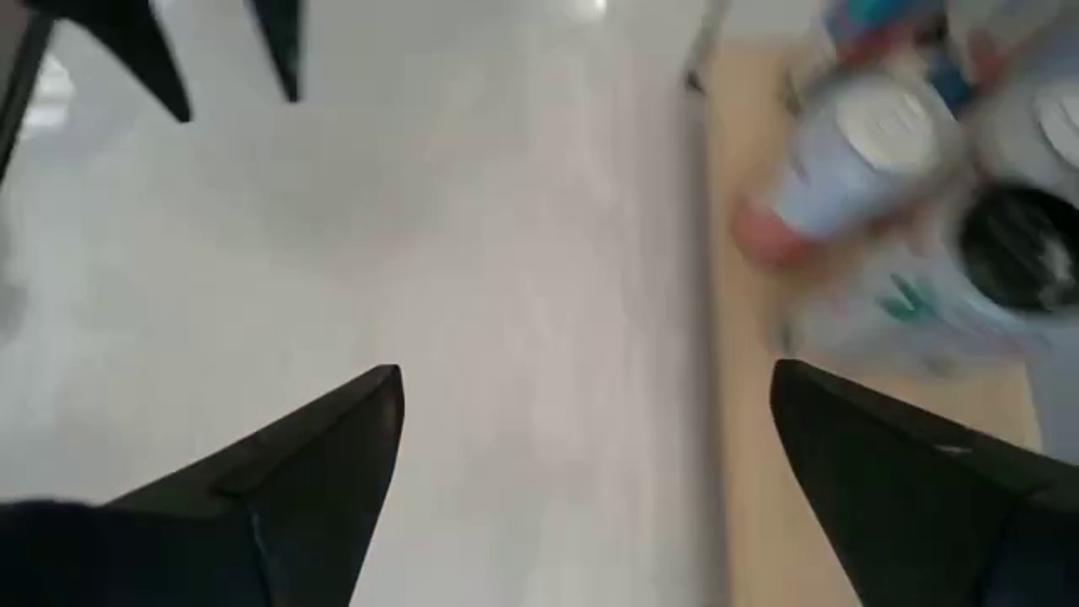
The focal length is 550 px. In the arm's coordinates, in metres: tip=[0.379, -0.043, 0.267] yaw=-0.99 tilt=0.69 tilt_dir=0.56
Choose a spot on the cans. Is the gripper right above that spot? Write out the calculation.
Cans: pixel (877, 144)
Going straight down, the gripper lands at: (547, 459)
Offset right in the image ≈ 0.142 m
Offset up in the image ≈ 0.127 m
Image right, in the arm's axes = (cos(yaw), sin(yaw)) = (cos(-0.99), sin(-0.99)) = (0.549, -0.836)
Image up, in the arm's axes = (-sin(yaw), cos(yaw)) = (0.836, 0.549)
Move = offset right × image right + offset up × image up = 0.142 × (0.549, -0.836) + 0.127 × (0.836, 0.549) = (0.184, -0.049) m
Target = tip + move = (0.379, -0.043) + (0.184, -0.049) = (0.563, -0.092) m
Length of the move = √(0.184² + (-0.049)²) = 0.190 m
Lined up (within 0.02 m)? 0.190 ≥ 0.02, so no
